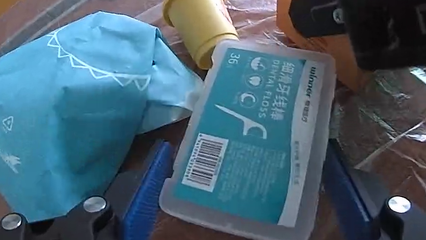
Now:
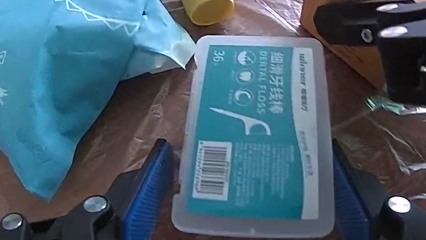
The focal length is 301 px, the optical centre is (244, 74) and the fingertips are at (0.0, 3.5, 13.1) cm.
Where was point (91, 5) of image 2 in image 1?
[97, 60]
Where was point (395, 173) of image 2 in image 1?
[423, 200]
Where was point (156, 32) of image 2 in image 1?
[169, 83]
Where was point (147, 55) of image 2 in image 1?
[162, 109]
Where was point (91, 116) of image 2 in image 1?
[109, 175]
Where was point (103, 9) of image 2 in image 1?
[110, 64]
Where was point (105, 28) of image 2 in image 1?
[115, 84]
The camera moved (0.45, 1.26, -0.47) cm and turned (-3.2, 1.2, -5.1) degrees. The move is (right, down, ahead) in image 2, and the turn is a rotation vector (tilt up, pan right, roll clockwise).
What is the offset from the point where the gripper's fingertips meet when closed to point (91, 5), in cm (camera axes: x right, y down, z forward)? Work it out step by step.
In image 1: (97, 60)
Lens distortion: too large to triangulate
Depth: about 11.6 cm
Right of the camera: about -6.6 cm
Down from the camera: about -3.0 cm
Offset = (right, down, depth) - fingertips = (-6.6, -3.0, 11.6) - (0.0, 3.5, 13.1) = (-6.6, -6.5, -1.5) cm
Would the fingertips close on that exact spot? no
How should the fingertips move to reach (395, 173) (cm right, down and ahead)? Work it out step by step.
In image 1: (423, 200)
Lens distortion: too large to triangulate
Depth: about 11.5 cm
Right of the camera: about 6.7 cm
Down from the camera: about 4.3 cm
Offset = (right, down, depth) - fingertips = (6.7, 4.3, 11.5) - (0.0, 3.5, 13.1) = (6.7, 0.8, -1.6) cm
Would the fingertips close on that exact spot? no
